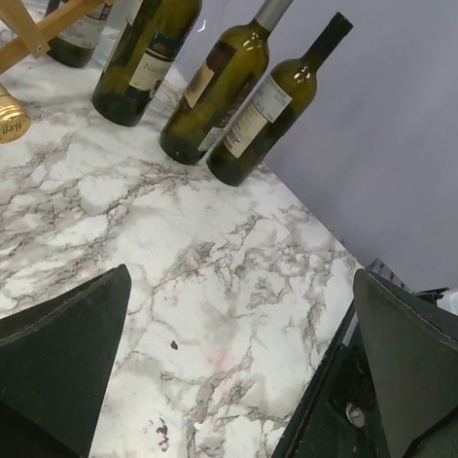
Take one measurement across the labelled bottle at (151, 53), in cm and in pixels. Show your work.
Actual size ≈ 7.1 cm
Opposite edges: (120, 37), (171, 64)
Size in pixels = √((171 - 120)² + (64 - 37)²) = 58 px
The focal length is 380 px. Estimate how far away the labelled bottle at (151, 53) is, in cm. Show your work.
Depth = focal length × actual size / size in pixels = 380 × 7.1 / 58 = 46.5 cm
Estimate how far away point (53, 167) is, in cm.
42.3
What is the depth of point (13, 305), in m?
0.304
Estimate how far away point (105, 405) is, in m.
0.300
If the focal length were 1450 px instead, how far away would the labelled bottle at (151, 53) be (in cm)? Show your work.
Depth = focal length × actual size / size in pixels = 1450 × 7.1 / 58 = 177.5 cm
